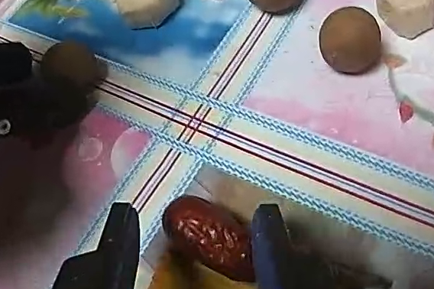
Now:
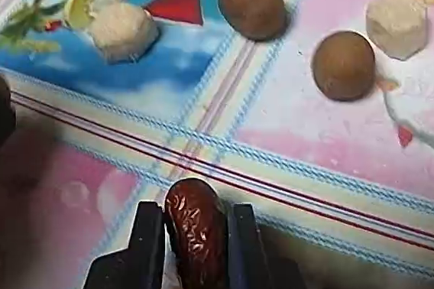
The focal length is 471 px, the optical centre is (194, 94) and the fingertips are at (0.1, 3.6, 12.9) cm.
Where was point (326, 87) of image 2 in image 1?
[332, 59]
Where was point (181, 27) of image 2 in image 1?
out of view
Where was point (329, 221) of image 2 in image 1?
[325, 187]
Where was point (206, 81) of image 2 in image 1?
[221, 49]
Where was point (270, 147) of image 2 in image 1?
[275, 114]
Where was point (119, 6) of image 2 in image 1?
out of view
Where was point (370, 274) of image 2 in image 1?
[359, 241]
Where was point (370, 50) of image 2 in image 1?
[377, 27]
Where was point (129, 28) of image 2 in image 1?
out of view
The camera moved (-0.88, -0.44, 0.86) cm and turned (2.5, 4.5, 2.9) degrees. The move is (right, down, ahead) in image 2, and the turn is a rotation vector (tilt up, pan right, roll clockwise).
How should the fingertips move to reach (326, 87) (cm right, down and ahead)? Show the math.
Same point in image 1: (332, 59)
Lens distortion: small
With the camera's turn undone = (332, 59) rotated by (-2.5, -4.5, -2.9) degrees = (291, 74)
Disparity in x = 291 - 326 = -35 px
Pixels from centre = 291 - 194 = 97 px
Depth = (focal length · move right - pixels from centre · move ahead) / disparity = (471 · (-0.88) - 97 · 0.86) / (-35) = (-414.48 - 83.42) / (-35) = -497.9 / (-35) = 14.2 cm
Right of the camera = (x - centre x) · depth / focal length = (326 - 194) · 14.2 / 471 = 4.0 cm
Down from the camera = (y - centre y) · depth / focal length = (87 - 94) · 14.2 / 471 = -0.2 cm
From the fingertips = (right, down, depth) - fingertips = (4.0, -0.2, 14.2) - (0.1, 3.6, 12.9) = (3.9, -3.8, 1.3) cm
Would closing now pinch that exact spot? no
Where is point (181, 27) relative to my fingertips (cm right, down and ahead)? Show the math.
Same point in image 1: out of view, so can't triangulate
Estimated depth ≈ 18.9 cm
Right of the camera = (x - centre x) · depth / focal length = (181 - 194) · 18.9 / 471 = -0.5 cm
Down from the camera = (y - centre y) · depth / focal length = (27 - 94) · 18.9 / 471 = -2.7 cm
From the fingertips = (right, down, depth) - fingertips = (-0.5, -2.7, 18.9) - (0.1, 3.6, 12.9) = (-0.6, -6.3, 6.0) cm
Would closing now pinch that exact spot? no
